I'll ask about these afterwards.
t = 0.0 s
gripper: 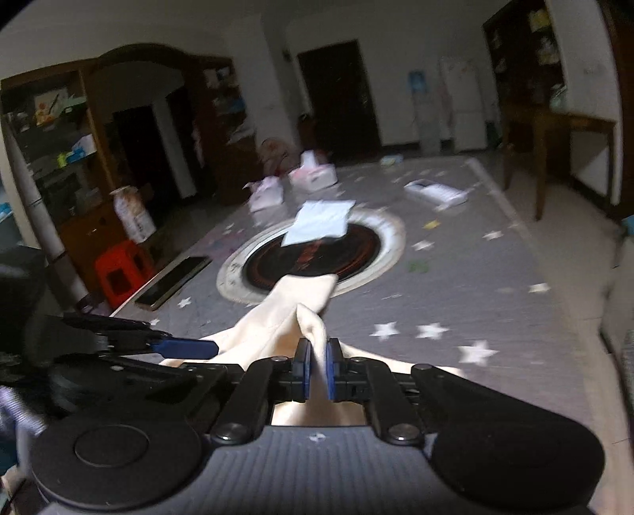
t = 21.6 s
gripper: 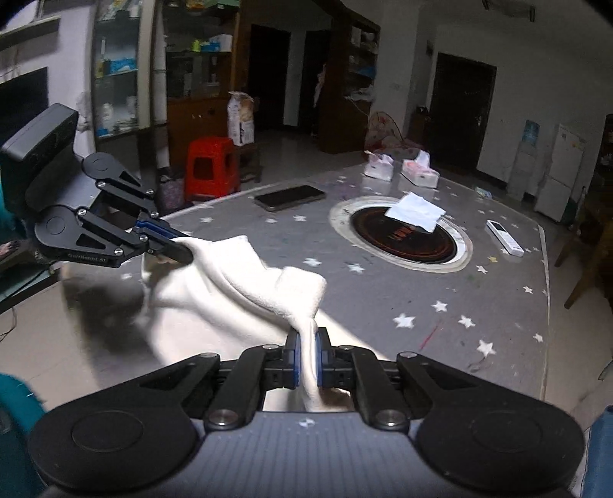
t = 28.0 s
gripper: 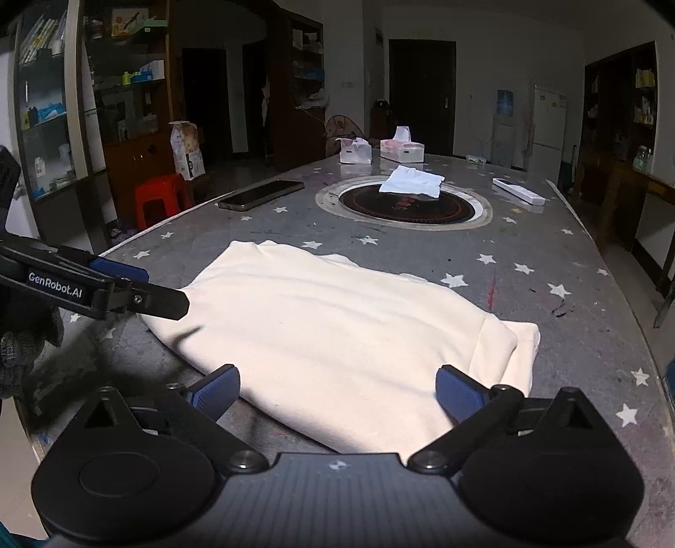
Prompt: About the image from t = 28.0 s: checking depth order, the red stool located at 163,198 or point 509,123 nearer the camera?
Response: Closer: the red stool located at 163,198

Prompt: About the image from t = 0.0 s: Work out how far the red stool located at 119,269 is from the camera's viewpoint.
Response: 163 cm or so.

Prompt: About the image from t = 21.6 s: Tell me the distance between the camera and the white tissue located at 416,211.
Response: I'd say 63 cm.

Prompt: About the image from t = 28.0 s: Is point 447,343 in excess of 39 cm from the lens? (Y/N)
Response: N

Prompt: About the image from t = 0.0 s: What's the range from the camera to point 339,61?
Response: It's roughly 366 cm from the lens.

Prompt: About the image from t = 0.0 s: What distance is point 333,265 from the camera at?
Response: It's about 42 cm away.

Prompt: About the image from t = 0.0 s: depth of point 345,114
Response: It's roughly 411 cm from the lens.

